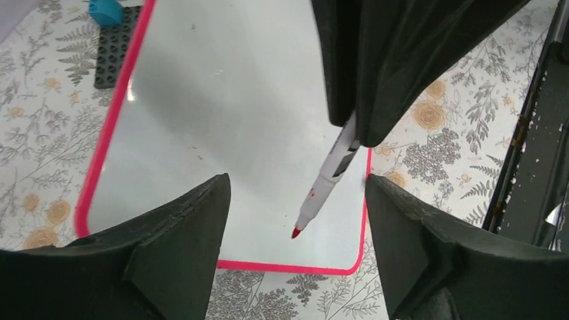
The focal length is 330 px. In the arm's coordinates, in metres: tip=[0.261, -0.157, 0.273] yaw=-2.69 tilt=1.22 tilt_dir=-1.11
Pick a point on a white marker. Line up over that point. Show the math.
White marker: pixel (347, 145)
Going straight down, the gripper lands at: (303, 233)
Offset right in the image ≈ 0.022 m
Offset up in the image ≈ 0.011 m
Image right, in the arm's axes = (cos(yaw), sin(yaw)) = (cos(-2.69), sin(-2.69)) = (-0.900, -0.436)
Image up, in the arm's axes = (-sin(yaw), cos(yaw)) = (0.436, -0.900)
Move = offset right * image right + offset up * image up = 0.022 * (-0.900, -0.436) + 0.011 * (0.436, -0.900) = (-0.015, -0.019) m
Target = tip + move = (0.261, -0.157) + (-0.015, -0.019) = (0.246, -0.176) m
Distance to move = sqrt((-0.015)^2 + (-0.019)^2) = 0.024 m
Lined up already (within 0.02 m)? 0.024 >= 0.02, so no
